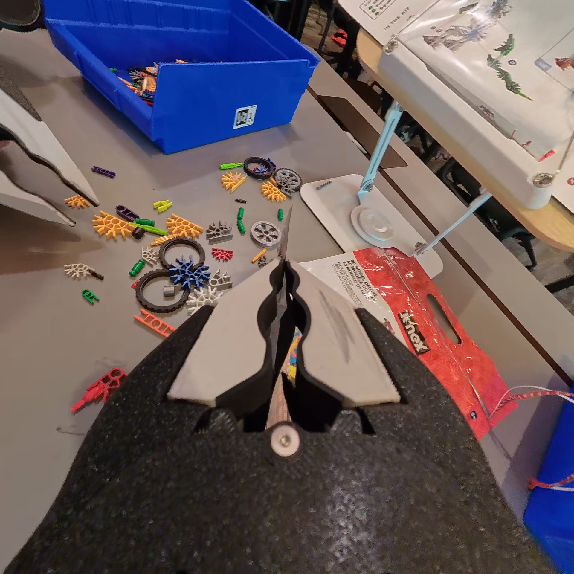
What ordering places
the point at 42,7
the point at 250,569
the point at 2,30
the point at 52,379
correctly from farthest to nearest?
1. the point at 2,30
2. the point at 42,7
3. the point at 52,379
4. the point at 250,569

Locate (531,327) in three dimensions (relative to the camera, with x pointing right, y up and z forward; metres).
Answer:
(0.399, -0.066, 0.392)

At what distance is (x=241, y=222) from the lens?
0.975 ft

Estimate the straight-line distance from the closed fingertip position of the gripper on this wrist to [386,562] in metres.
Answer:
0.130

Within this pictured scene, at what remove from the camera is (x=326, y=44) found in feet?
8.560

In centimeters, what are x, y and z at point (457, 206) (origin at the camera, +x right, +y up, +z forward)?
(36.9, 17.3, 52.1)

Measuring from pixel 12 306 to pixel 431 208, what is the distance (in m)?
0.607

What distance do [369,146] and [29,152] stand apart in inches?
21.65

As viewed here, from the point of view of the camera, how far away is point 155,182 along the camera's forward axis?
11.54 inches

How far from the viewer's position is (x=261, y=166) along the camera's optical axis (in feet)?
1.190

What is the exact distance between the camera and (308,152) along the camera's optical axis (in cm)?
43.6

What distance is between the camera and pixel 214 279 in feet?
0.811

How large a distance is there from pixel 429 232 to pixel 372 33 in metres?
0.296

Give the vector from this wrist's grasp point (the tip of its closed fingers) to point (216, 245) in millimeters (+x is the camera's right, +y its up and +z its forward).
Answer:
(-81, 33, 124)

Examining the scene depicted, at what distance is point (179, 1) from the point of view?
1.215 feet

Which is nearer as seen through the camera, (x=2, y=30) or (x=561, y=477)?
(x=561, y=477)

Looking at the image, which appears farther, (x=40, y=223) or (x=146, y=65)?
(x=146, y=65)

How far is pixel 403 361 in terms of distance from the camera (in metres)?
0.074

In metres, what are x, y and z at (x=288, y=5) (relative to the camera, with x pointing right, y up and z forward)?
(0.003, 0.821, 0.701)

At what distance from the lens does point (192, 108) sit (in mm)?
292

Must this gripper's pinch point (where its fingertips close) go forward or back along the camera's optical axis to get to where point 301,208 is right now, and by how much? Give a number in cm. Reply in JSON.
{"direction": "forward", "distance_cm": 20.3}

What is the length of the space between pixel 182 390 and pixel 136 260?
0.713 ft

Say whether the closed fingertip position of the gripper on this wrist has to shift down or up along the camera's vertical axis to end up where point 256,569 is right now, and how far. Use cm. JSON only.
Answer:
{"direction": "down", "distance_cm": 5.8}

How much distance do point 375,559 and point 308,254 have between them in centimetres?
29.1

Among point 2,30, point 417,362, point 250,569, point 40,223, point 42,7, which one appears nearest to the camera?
point 250,569

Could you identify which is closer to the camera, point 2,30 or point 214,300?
point 214,300

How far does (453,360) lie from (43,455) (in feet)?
1.260
